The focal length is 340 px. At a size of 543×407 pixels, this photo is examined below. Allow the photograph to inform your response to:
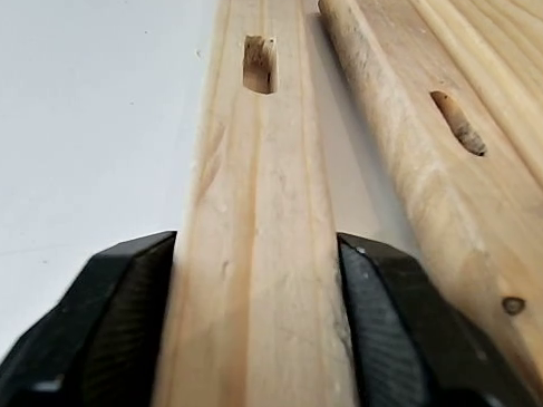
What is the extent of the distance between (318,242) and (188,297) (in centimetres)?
3.4

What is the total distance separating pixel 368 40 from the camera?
14.7cm

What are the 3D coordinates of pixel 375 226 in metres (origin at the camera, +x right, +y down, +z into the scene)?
(0.039, 0.009, 0.130)

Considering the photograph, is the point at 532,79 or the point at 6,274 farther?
the point at 532,79

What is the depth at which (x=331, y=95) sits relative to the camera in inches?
7.09

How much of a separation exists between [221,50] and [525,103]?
0.112 metres

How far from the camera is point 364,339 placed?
0.070 meters

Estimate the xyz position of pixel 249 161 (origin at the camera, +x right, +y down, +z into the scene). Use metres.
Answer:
(-0.007, -0.012, 0.098)

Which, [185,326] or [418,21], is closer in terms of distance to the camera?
[185,326]

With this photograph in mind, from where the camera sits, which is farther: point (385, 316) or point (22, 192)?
point (22, 192)

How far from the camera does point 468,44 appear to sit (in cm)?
15.6

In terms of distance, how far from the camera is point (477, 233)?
0.289 ft

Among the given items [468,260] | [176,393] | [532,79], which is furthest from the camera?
[532,79]

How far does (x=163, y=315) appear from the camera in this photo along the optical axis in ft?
0.246

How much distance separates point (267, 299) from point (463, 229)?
0.054 m

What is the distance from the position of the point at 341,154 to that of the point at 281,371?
0.353 feet

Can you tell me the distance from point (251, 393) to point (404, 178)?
0.278 ft

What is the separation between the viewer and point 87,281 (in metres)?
0.062

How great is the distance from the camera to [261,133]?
0.349 ft

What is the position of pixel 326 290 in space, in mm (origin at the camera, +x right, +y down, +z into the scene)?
(12, 20, 77)

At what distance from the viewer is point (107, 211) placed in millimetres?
113

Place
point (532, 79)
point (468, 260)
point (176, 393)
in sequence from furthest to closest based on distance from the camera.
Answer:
point (532, 79)
point (468, 260)
point (176, 393)

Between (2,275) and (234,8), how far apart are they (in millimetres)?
137
